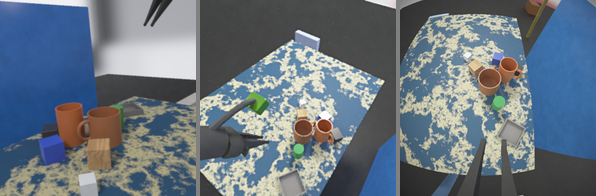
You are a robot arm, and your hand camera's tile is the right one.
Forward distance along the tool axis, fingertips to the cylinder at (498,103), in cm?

It's 26.3 cm.

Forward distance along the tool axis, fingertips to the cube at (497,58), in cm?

It's 41.6 cm.

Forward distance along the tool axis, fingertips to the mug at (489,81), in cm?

It's 38.2 cm.

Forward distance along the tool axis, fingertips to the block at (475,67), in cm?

It's 36.3 cm.

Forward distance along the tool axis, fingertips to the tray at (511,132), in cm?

It's 25.2 cm.

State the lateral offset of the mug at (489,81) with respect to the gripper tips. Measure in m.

About 0.052 m to the left.

